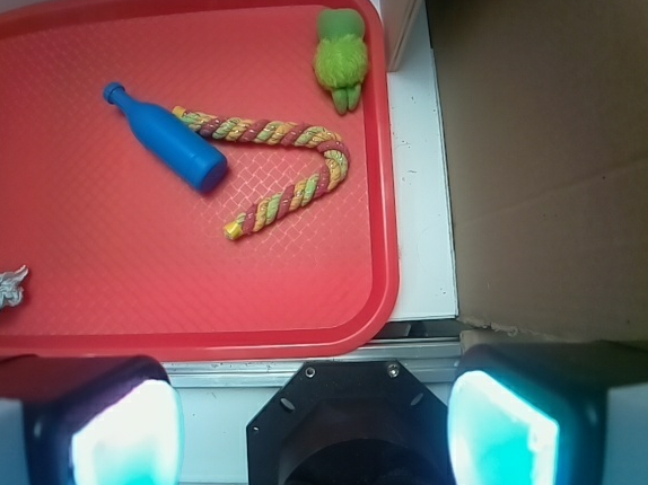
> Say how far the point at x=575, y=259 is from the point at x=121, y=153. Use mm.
313
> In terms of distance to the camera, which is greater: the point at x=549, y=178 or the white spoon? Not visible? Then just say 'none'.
none
